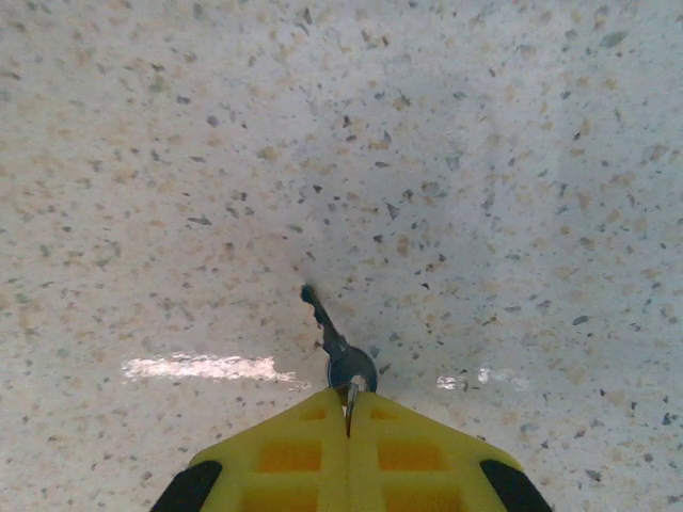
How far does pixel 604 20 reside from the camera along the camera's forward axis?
8.0 cm

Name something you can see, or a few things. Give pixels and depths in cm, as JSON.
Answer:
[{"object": "key", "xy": [333, 344], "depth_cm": 10.3}]

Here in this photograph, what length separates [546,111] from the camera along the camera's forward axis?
0.279 ft

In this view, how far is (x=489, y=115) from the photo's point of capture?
0.283ft

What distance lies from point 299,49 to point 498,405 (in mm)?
95

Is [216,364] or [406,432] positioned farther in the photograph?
[216,364]

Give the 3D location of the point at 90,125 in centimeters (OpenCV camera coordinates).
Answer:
(-5.8, -3.1, 9.4)

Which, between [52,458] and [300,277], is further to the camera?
[52,458]

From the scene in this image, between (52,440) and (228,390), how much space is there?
0.188 feet

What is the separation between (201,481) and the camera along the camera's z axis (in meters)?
0.059

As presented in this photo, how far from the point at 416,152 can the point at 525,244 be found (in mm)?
32

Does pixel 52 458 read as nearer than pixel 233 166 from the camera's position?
No

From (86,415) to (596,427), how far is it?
0.135 m

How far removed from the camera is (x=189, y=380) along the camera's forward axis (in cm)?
11.0

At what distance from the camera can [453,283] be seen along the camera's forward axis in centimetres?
9.7

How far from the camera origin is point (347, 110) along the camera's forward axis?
0.089 metres

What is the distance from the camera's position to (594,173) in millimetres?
87

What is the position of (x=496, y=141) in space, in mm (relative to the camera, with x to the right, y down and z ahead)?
(32, -25, 88)
